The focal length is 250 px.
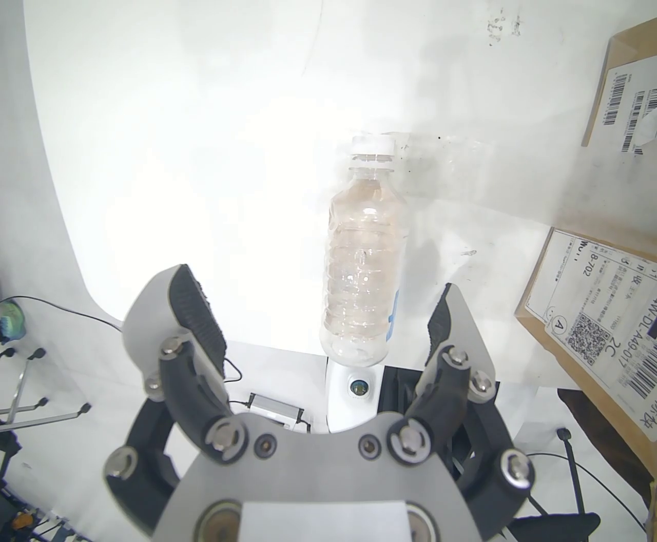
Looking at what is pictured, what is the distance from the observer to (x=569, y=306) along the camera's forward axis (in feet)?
0.570

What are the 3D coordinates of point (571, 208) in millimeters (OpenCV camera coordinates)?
(210, -55, 190)

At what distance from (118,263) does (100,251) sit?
2.4cm

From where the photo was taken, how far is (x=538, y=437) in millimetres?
1180

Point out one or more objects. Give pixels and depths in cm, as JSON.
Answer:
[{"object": "white cap", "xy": [373, 145], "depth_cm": 15.7}]

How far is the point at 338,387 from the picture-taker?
0.689 m

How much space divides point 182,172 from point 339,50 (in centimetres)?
16.5

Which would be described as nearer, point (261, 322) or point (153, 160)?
point (153, 160)

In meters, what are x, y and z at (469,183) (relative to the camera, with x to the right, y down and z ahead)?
(0.123, -0.074, 0.196)

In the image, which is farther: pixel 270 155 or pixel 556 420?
pixel 556 420

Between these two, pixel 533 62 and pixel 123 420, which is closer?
pixel 533 62

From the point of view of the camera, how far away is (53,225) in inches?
42.33

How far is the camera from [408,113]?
7.10 inches

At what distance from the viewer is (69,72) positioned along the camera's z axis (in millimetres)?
191

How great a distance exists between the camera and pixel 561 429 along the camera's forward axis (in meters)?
1.131

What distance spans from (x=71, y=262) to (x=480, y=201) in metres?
1.653

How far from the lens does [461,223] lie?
21.0 centimetres

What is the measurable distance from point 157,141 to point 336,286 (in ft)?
0.677
